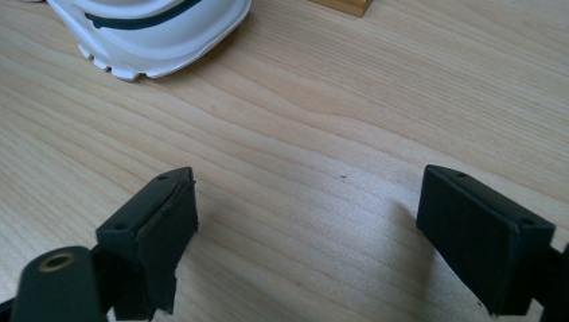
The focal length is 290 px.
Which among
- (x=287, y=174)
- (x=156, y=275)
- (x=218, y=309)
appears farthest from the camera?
(x=287, y=174)

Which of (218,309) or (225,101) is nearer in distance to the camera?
(218,309)

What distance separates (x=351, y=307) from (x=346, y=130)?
2.61 inches

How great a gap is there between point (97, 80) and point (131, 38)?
3.5cm

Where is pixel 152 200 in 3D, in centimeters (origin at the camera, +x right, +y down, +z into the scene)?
(-3.0, 0.9, 6.6)

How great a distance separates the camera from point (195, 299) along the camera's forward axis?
0.09 meters

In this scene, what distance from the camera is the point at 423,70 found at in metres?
0.14

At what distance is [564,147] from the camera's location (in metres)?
0.12

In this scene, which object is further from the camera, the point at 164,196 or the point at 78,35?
the point at 78,35

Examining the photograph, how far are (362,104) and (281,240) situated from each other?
2.70 inches

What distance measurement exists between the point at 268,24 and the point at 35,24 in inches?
4.84

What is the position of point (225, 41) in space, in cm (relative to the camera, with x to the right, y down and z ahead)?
(-3.0, -6.0, 14.7)

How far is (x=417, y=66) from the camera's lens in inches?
5.48

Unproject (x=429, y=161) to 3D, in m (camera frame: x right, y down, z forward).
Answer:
(0.057, 0.000, 0.115)

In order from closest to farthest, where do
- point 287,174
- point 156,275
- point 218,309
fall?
point 156,275, point 218,309, point 287,174

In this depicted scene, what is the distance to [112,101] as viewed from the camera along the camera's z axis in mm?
128

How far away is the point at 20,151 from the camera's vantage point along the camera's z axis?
4.57 inches

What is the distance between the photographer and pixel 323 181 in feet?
0.36

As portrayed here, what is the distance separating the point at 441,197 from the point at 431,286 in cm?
3.3

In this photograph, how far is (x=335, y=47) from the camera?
5.71 inches

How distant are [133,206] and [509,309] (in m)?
0.08

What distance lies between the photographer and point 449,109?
12.7cm

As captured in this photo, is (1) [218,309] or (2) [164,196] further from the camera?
(1) [218,309]
